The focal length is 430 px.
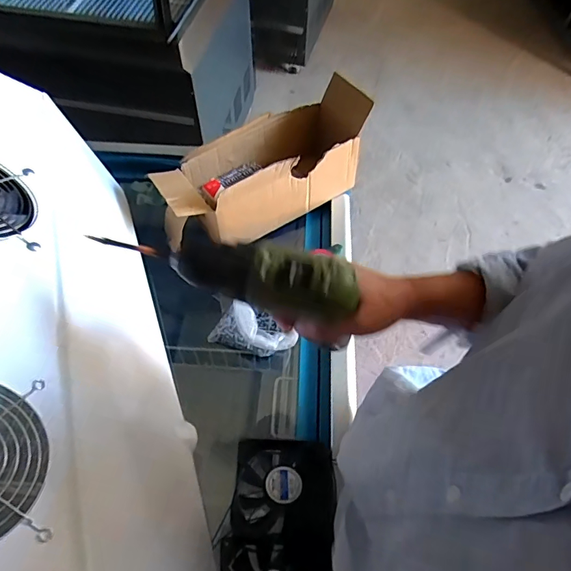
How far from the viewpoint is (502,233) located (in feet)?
6.462

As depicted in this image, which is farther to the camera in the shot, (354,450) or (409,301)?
(354,450)

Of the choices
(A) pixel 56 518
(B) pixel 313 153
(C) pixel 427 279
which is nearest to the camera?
(A) pixel 56 518

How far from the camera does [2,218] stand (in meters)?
0.411

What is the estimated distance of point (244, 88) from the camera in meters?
2.100

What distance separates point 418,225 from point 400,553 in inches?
68.55

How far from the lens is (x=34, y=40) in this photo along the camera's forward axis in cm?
138.7

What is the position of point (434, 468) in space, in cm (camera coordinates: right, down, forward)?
(9.7, 11.9, 28.1)

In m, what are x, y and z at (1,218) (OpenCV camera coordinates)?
(-0.270, -0.064, 0.412)

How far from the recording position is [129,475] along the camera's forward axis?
1.430 ft

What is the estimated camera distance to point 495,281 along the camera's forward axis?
40.3 centimetres

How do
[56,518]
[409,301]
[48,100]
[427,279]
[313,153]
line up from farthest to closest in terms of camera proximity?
[313,153], [48,100], [427,279], [409,301], [56,518]

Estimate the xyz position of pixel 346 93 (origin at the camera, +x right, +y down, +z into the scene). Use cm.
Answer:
(10.6, -33.1, 74.5)

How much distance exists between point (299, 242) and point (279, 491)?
484 millimetres

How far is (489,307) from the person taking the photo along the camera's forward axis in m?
0.394

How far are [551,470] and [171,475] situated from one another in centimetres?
37.5

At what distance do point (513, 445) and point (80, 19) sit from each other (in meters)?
1.461

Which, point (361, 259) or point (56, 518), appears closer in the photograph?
point (56, 518)

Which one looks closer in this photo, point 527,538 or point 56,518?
point 527,538

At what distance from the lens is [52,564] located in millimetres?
271

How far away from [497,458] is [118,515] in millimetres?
340

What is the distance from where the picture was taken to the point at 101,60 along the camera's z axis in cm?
137.5

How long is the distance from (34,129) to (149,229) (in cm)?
45.6
